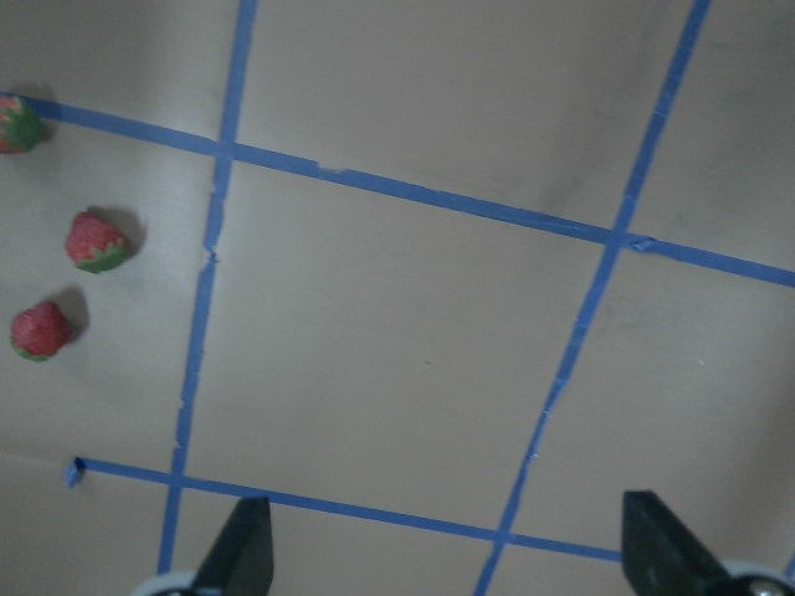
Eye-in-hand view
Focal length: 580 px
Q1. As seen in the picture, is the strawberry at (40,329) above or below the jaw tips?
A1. above

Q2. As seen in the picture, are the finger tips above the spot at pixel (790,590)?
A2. yes

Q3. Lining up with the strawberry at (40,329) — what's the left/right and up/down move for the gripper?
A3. left by 0.228 m, up by 0.021 m

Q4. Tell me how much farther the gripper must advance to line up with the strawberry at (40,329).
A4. 0.183 m

